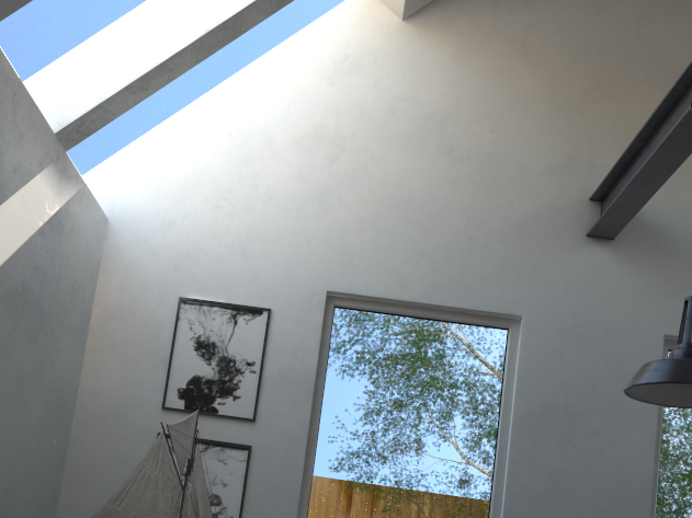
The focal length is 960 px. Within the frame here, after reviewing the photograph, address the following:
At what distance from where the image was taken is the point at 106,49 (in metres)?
4.15

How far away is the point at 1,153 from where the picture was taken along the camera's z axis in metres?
3.46

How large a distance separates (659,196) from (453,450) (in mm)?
1668

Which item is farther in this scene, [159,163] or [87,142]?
[87,142]

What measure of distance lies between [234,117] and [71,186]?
1137mm

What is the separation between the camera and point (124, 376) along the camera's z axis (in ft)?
15.5

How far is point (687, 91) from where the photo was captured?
3.96 m

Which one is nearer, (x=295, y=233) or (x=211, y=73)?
(x=295, y=233)

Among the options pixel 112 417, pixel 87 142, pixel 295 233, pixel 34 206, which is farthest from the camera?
pixel 87 142

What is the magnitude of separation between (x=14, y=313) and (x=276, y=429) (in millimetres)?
1493

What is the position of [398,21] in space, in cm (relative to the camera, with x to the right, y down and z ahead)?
(28, -124, 535)

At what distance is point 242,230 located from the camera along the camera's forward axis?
4.97m

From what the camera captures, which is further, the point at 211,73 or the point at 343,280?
the point at 211,73

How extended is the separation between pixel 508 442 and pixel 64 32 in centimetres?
993

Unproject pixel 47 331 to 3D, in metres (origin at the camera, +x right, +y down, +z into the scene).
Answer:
(-1.31, 0.31, 4.13)

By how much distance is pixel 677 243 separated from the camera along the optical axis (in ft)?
16.4

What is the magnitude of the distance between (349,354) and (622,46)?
2.16 meters

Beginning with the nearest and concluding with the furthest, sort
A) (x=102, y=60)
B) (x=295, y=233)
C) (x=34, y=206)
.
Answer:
(x=34, y=206) → (x=102, y=60) → (x=295, y=233)

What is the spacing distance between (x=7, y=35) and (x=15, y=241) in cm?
966

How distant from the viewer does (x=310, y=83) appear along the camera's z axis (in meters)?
5.23

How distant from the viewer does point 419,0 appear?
528 centimetres

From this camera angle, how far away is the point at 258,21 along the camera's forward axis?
4382mm

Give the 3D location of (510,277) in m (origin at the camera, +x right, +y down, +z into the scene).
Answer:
(0.82, 0.10, 4.93)
